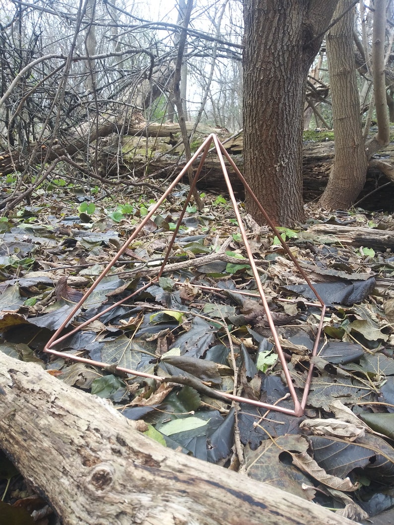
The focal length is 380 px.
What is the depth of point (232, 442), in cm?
38.6
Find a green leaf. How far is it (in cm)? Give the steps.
Location: (182, 425)
Edges: (160, 430), (208, 420)
Span in pixels = √((208 − 160)² + (430 − 420)²) = 49 px
Actual span ≈ 5.2 cm
Distance = focal length × actual span ÷ span in pixels = 380 × 5.2 ÷ 49 = 40.3 cm
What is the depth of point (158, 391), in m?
0.437
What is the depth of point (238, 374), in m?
0.485
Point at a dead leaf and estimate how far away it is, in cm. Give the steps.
Location: (321, 473)
Edges: (292, 455), (354, 491)
Span in pixels = √((354 − 292)² + (491 − 455)²) = 72 px
Actual span ≈ 6.8 cm
Distance = focal length × actual span ÷ span in pixels = 380 × 6.8 ÷ 72 = 35.9 cm
